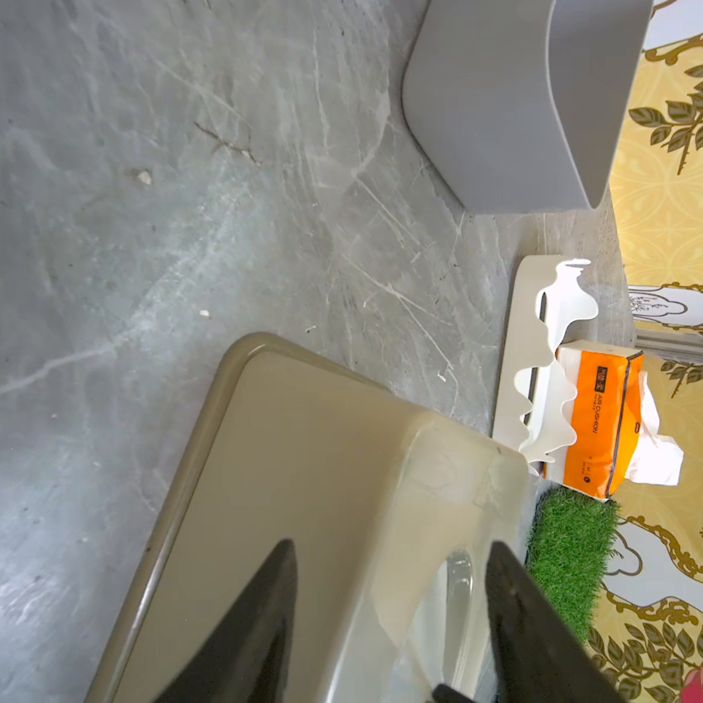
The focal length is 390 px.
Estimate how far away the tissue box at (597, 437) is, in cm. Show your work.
Physical size ≈ 16.4 cm
Opposite edges: (596, 498), (600, 344)
Size in pixels = √((600 - 596)² + (498 - 344)²) = 154 px
Distance from the camera = focal length × physical size / size in pixels = 390 × 16.4 / 154 = 41.5 cm
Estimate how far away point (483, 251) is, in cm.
32.1
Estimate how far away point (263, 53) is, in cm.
16.6
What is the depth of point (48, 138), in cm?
12.0
